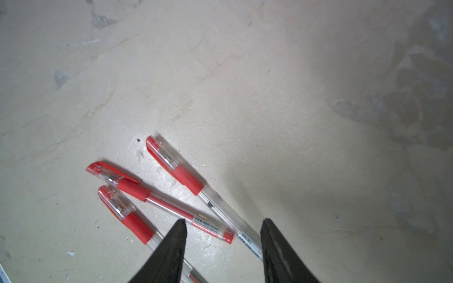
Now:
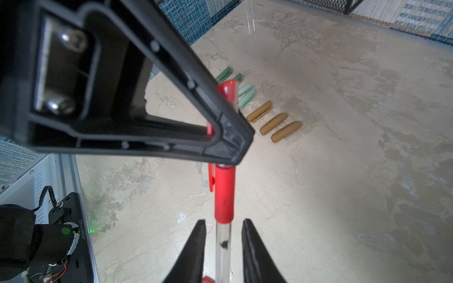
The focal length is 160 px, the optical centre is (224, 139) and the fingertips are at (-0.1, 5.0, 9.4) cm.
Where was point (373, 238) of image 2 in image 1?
[355, 104]
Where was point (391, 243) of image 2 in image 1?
[377, 110]
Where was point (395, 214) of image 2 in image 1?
[400, 69]
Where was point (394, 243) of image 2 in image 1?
[381, 111]
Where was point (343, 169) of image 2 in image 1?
out of view
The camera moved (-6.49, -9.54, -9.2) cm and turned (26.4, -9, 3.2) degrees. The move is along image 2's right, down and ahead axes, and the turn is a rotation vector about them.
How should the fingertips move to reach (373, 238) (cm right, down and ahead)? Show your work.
Same point in image 1: (355, 104)
Lens distortion: small, but non-square pixels can throw off triangulation
Estimated depth ~ 20.6 cm
Right of the camera ~ 19.4 cm
Down from the camera ~ 12.0 cm
From the fingertips = (right, down, depth) - fingertips = (19.4, 12.0, 20.6) - (-0.1, 5.0, 9.4) = (19.5, 7.0, 11.2) cm
Is that point where the fingertips would close? no
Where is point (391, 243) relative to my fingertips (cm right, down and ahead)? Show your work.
Same point in image 1: (377, 110)
Lens distortion: small, but non-square pixels can throw off triangulation
Estimated depth ~ 20.0 cm
Right of the camera ~ 21.0 cm
Down from the camera ~ 12.2 cm
From the fingertips = (right, down, depth) - fingertips = (21.0, 12.2, 20.0) - (-0.1, 5.0, 9.4) = (21.1, 7.2, 10.6) cm
Is that point where the fingertips would close? no
